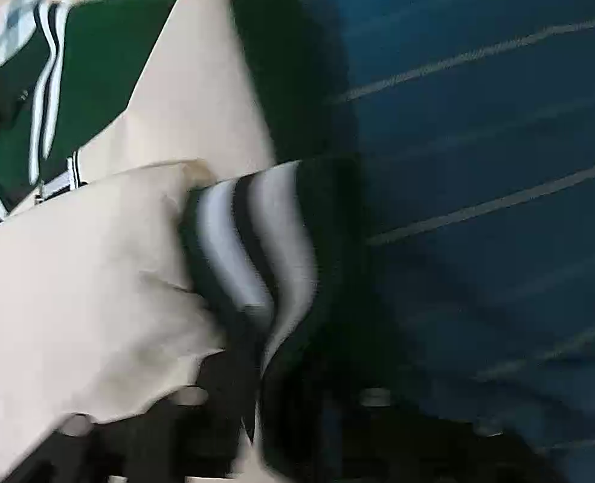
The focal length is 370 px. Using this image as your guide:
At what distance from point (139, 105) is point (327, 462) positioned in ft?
0.535

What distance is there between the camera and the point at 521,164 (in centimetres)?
12.9

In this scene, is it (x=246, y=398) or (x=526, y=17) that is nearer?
(x=246, y=398)

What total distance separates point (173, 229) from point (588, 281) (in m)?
0.169

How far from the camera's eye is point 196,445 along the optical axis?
0.229ft

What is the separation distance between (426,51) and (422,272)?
0.312 feet

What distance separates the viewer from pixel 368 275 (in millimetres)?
151

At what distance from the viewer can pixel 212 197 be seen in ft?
0.412

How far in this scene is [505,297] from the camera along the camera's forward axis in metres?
0.132

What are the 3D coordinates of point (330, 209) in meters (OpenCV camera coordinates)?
(0.010, -0.010, 0.112)

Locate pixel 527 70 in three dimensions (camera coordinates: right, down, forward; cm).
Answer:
(9.9, -7.1, 12.4)

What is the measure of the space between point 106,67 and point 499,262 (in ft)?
0.724

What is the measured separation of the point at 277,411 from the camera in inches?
3.64

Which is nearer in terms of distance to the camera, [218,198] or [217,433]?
[217,433]

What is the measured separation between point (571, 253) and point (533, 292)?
23 millimetres

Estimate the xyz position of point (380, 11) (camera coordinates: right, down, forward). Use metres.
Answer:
(0.040, -0.106, 0.145)

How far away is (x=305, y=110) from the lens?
150 mm

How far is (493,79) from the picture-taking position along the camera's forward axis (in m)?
0.130

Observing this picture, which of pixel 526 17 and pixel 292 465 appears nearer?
pixel 292 465

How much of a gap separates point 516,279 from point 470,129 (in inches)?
2.50

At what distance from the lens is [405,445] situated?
2.69 inches
